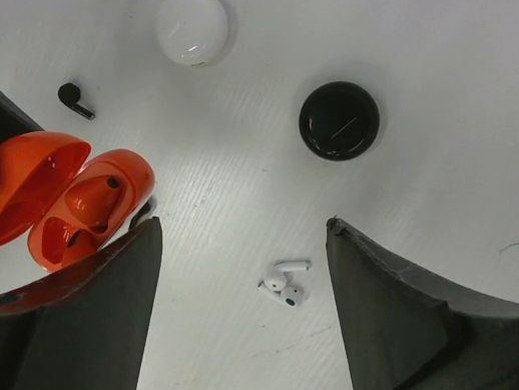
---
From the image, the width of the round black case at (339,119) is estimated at 4.8 cm.
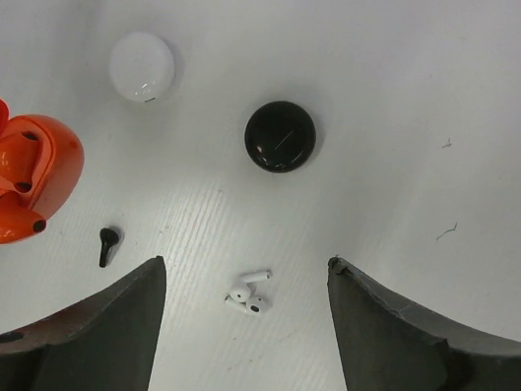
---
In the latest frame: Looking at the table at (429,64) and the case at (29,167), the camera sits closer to the case.
